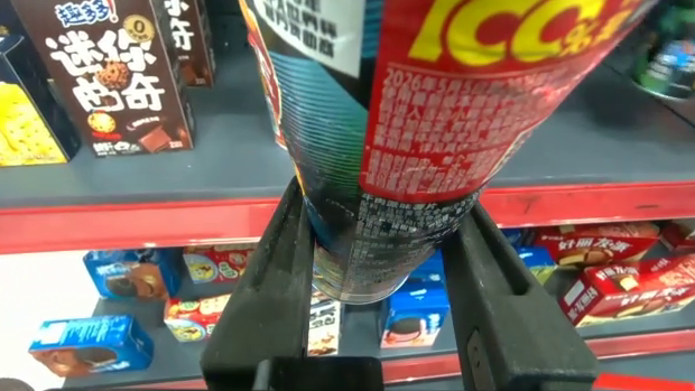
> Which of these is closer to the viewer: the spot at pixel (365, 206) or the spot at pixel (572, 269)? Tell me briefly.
I'd say the spot at pixel (365, 206).
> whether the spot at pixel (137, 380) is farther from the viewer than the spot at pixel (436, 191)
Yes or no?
Yes
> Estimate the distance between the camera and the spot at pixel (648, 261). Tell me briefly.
Estimated at 68.0 cm.
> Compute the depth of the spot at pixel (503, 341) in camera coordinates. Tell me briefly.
I'd estimate 7.0 cm.
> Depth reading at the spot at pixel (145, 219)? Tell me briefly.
Around 30.9 cm.
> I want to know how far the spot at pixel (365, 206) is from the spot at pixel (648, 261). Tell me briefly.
About 83.0 cm, straight-line.
